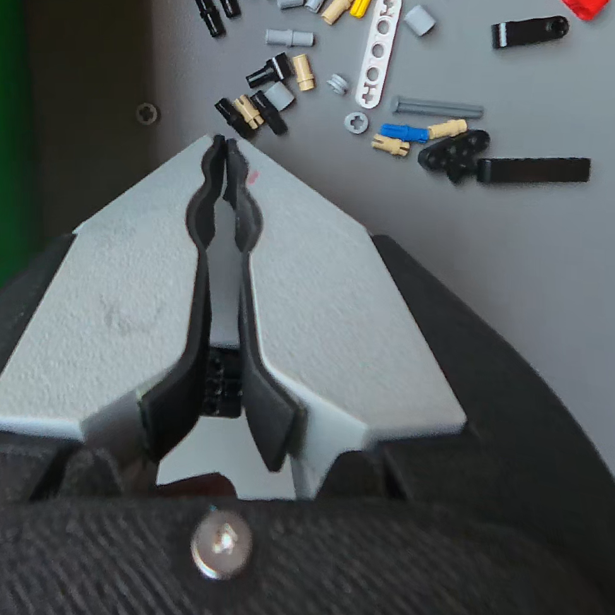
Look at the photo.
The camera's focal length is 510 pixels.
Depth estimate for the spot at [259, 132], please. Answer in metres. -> About 0.171m.
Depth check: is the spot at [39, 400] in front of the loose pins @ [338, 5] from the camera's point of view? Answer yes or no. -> Yes.
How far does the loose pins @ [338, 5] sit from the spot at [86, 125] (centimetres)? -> About 9.6cm.
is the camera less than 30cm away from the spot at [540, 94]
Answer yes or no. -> Yes.
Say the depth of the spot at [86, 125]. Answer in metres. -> About 0.159m.
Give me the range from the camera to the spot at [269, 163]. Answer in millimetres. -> About 113mm.
